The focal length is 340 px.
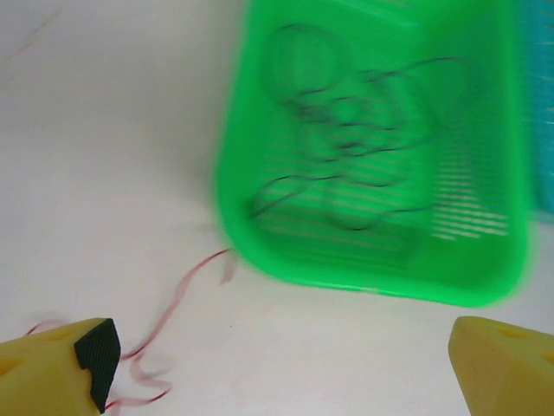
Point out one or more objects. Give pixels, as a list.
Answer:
- red cable (163,321)

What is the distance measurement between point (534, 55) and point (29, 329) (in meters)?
0.654

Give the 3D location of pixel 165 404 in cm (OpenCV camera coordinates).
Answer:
(-8.9, 15.7, 26.9)

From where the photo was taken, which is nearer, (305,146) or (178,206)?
(178,206)

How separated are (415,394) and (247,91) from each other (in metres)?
0.316

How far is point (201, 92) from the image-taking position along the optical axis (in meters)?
0.334

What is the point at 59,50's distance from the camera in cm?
30.7

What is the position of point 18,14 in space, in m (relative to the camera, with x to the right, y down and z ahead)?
(-0.233, -0.174, 0.305)

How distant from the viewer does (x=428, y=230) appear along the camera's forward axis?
35.6cm

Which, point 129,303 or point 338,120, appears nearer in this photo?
point 129,303

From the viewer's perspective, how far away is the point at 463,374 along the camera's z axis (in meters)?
0.088

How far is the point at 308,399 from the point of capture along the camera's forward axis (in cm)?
29.8

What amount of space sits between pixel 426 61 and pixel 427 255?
0.239 metres

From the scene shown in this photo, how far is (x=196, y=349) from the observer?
0.283 meters

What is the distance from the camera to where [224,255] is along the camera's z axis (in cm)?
30.7

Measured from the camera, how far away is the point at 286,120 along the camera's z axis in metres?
0.345

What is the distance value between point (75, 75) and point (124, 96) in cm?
4.5

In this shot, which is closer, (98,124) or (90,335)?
(90,335)
